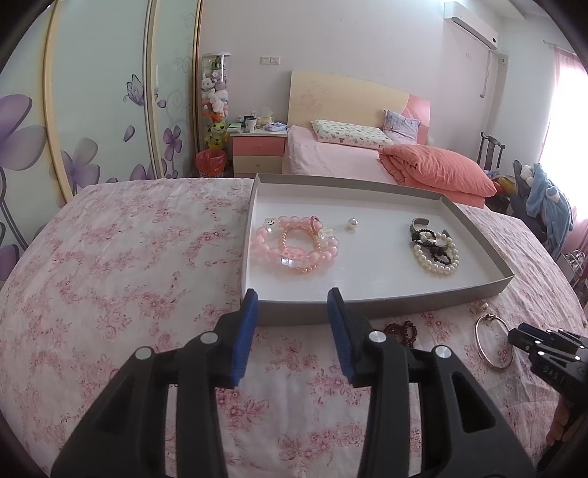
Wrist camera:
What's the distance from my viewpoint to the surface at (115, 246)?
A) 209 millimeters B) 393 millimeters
A
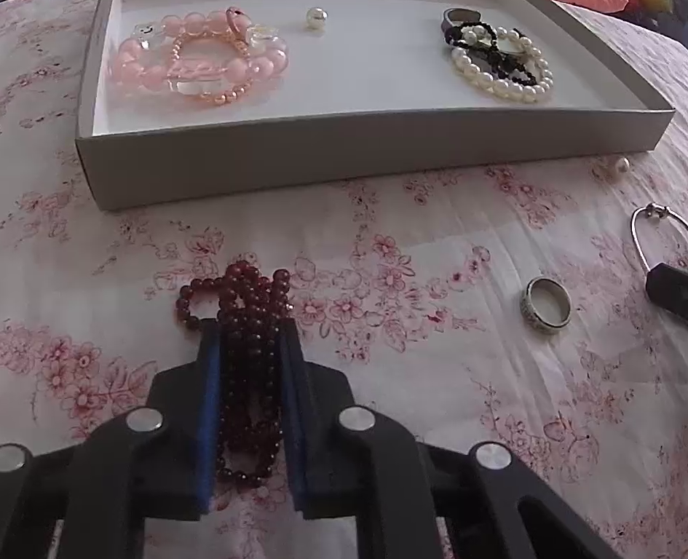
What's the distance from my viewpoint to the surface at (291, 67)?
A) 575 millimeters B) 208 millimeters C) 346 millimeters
B
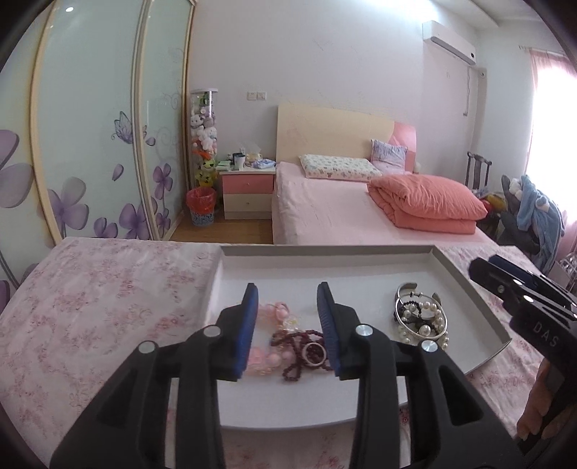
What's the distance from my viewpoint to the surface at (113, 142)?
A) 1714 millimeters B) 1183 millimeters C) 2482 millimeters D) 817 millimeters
D
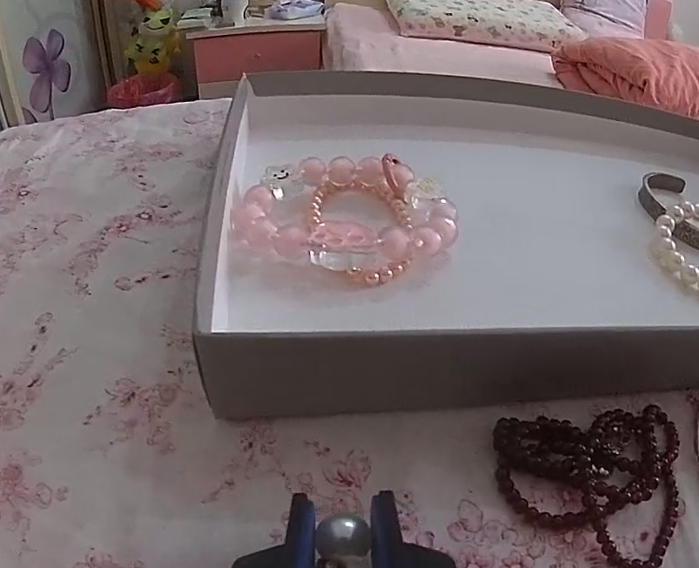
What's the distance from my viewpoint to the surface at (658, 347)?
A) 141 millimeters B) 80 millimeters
A
